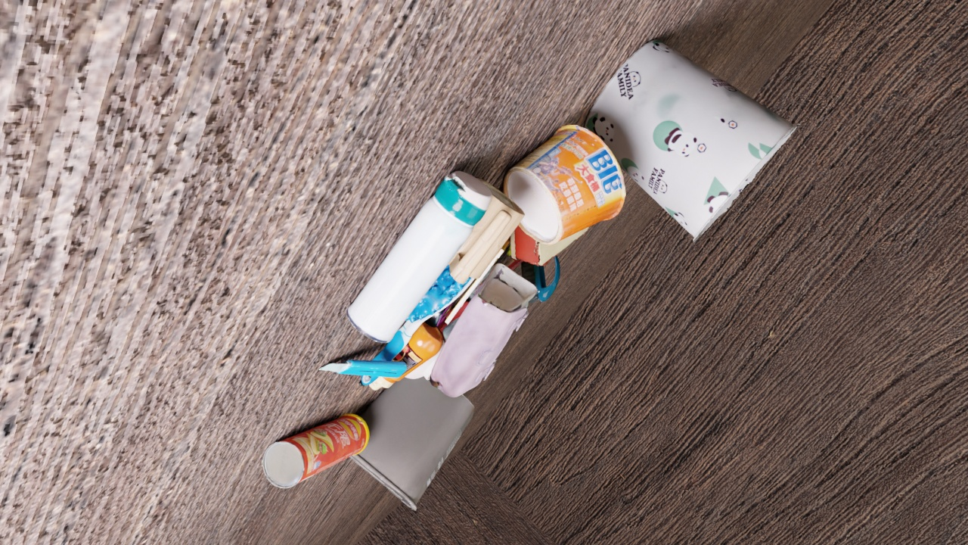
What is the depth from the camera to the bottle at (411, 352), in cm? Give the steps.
Opposite edges: (433, 326), (377, 390)
Actual span parallel to the image plane ≈ 14.0 cm
Span in pixels = sqrt((433 - 377)^2 + (390 - 326)^2) = 85 px
Focal length ≈ 690 px
Depth = focal length * actual span / span in pixels = 690 * 14.0 / 85 = 113.6 cm
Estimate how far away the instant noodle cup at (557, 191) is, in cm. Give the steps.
Opposite edges: (508, 197), (610, 150)
Actual span parallel to the image plane ≈ 15.9 cm
Span in pixels = sqrt((610 - 508)^2 + (197 - 150)^2) = 112 px
Depth = focal length * actual span / span in pixels = 690 * 15.9 / 112 = 98.0 cm
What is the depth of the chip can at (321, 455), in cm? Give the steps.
Opposite edges: (264, 473), (366, 422)
Actual span parallel to the image plane ≈ 18.2 cm
Span in pixels = sqrt((366 - 264)^2 + (473 - 422)^2) = 114 px
Depth = focal length * actual span / span in pixels = 690 * 18.2 / 114 = 110.2 cm
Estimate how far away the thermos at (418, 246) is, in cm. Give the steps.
Opposite edges: (478, 178), (362, 333)
Actual span parallel to the image plane ≈ 23.1 cm
Span in pixels = sqrt((478 - 362)^2 + (333 - 178)^2) = 194 px
Depth = focal length * actual span / span in pixels = 690 * 23.1 / 194 = 82.2 cm
